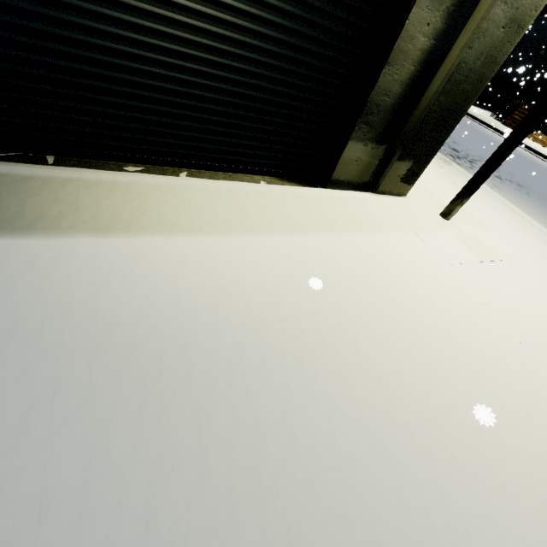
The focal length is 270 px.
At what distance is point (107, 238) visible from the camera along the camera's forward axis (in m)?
2.76

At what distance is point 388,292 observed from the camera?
3.48 metres

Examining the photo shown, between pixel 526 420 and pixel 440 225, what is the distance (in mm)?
3680

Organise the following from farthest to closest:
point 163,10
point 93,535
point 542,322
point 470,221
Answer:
point 470,221 > point 542,322 > point 163,10 > point 93,535

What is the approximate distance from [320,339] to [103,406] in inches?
71.8

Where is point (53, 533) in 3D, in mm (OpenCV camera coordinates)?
(-1115, 1319, 1386)

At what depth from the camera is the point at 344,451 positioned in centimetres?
206

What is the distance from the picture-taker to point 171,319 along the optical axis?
2357 mm

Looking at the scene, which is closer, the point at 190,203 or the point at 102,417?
the point at 102,417

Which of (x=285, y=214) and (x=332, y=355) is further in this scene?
(x=285, y=214)

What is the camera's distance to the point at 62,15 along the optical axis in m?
2.72

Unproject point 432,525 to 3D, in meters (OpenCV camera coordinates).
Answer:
(1.10, 1.75, 1.90)

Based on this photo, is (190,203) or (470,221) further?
(470,221)

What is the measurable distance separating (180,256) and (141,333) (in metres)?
0.95

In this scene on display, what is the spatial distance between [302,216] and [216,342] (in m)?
2.45

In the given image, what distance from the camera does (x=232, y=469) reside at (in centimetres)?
179

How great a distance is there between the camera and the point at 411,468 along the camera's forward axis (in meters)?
2.11

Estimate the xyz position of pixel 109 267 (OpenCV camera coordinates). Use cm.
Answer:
(-152, -5, 254)

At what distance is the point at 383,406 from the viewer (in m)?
2.40

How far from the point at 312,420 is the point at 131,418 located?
4.27ft

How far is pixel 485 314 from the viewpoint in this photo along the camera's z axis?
381cm

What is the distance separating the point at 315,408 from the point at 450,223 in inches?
206

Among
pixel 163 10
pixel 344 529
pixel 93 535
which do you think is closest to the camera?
pixel 93 535
